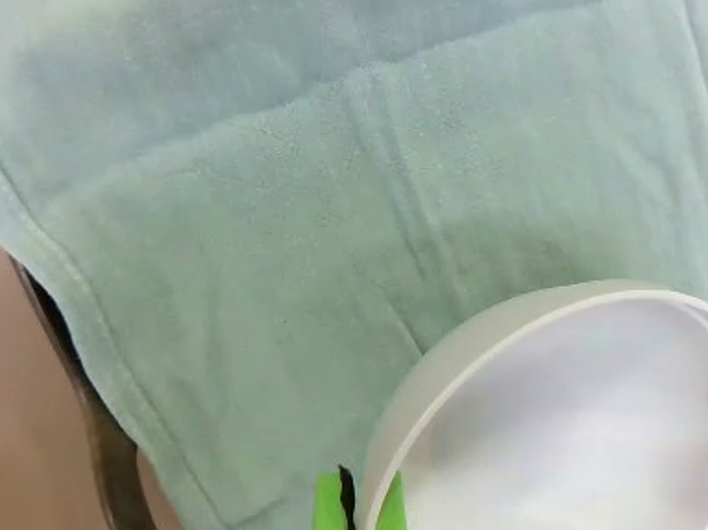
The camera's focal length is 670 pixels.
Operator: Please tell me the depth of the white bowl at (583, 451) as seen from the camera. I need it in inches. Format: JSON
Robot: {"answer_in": 7.2}
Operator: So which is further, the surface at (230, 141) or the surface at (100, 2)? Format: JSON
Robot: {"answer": "surface at (230, 141)"}
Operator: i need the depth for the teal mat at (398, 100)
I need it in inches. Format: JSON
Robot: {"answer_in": 6.7}
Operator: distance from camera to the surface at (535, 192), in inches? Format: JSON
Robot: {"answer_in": 7.1}
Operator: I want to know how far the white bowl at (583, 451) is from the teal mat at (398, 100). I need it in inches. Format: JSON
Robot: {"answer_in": 4.4}
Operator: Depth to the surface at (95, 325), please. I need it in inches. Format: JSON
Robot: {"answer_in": 6.3}
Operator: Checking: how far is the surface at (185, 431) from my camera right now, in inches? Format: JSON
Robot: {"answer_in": 7.0}
